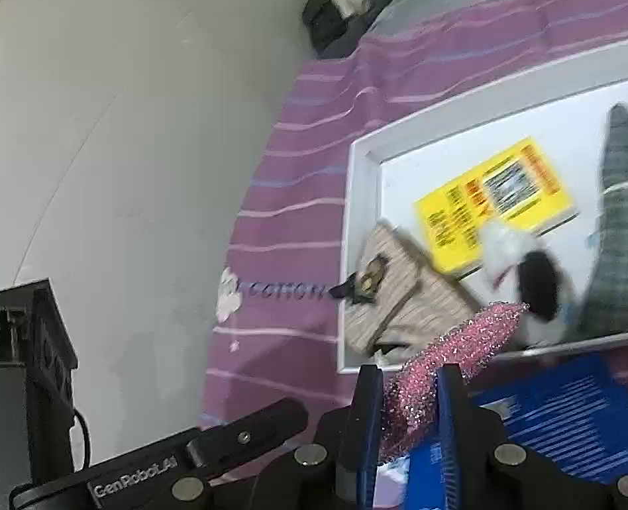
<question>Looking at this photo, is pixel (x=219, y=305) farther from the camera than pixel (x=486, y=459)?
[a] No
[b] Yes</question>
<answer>b</answer>
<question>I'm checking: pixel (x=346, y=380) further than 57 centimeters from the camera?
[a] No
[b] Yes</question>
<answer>a</answer>
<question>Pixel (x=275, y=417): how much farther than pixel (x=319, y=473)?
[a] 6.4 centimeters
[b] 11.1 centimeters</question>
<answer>b</answer>
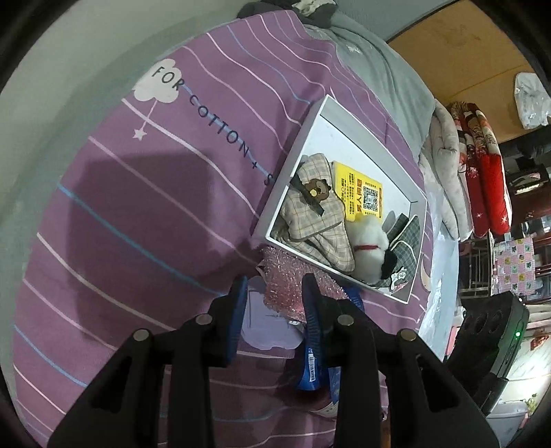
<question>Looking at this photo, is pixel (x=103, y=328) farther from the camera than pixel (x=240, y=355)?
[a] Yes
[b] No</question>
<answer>b</answer>
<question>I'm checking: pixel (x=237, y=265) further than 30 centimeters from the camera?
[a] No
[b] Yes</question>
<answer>a</answer>
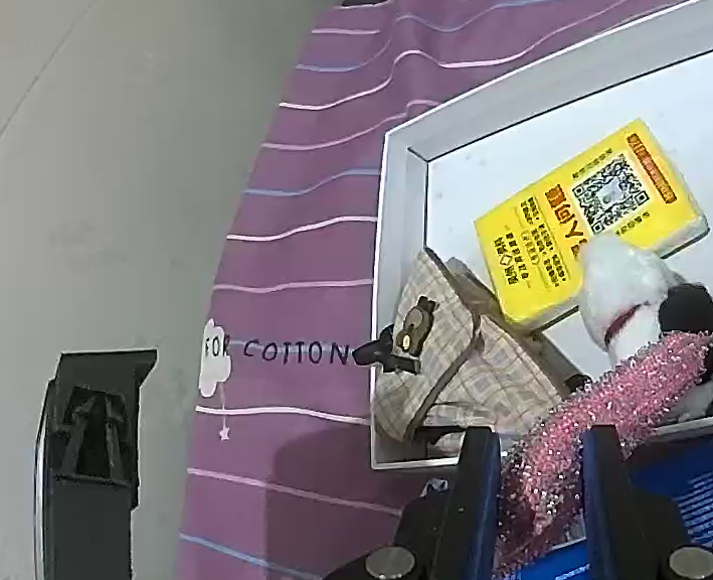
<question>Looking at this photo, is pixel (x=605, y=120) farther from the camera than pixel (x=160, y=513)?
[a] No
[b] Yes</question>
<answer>a</answer>
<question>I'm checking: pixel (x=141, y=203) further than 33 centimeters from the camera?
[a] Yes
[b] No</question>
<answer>a</answer>
